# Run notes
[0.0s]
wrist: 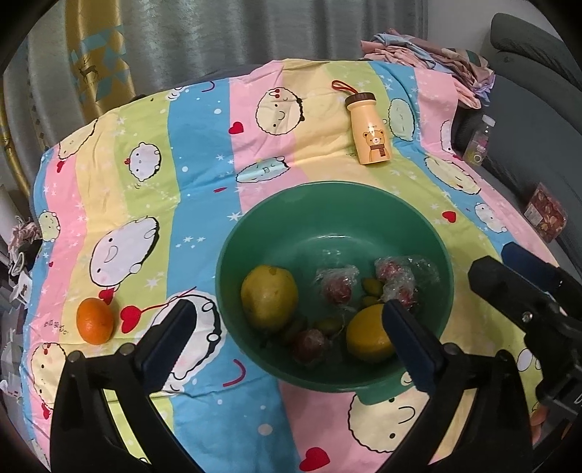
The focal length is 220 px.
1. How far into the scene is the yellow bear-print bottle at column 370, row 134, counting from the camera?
approximately 0.360 meters
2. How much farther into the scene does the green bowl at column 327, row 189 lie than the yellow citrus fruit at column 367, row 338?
approximately 0.084 meters
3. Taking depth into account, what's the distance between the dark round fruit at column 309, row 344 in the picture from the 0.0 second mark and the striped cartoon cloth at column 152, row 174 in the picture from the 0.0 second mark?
approximately 0.407 meters
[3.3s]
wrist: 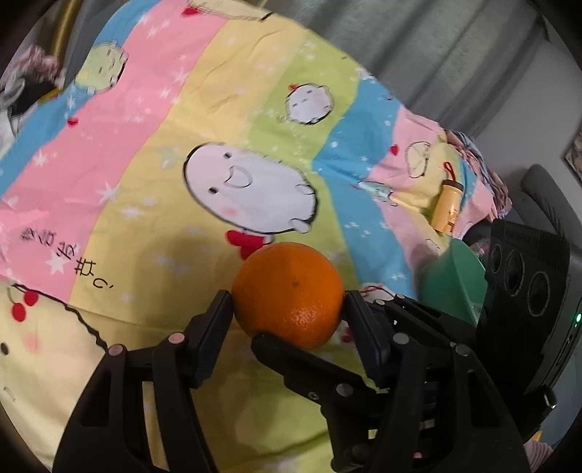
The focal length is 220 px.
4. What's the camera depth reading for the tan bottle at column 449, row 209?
approximately 0.459 meters
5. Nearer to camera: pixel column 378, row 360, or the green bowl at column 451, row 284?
pixel column 378, row 360
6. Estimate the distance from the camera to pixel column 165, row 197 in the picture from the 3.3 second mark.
approximately 0.170 meters
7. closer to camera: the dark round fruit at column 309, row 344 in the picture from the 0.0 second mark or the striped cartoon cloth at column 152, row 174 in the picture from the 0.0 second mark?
the dark round fruit
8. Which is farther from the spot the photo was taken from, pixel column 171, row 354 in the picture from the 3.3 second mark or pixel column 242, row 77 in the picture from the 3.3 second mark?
pixel column 242, row 77 in the picture from the 3.3 second mark
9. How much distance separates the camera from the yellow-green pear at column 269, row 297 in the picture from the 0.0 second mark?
approximately 0.191 meters
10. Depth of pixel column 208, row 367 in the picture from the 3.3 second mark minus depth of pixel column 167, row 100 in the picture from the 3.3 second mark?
approximately -0.155 meters
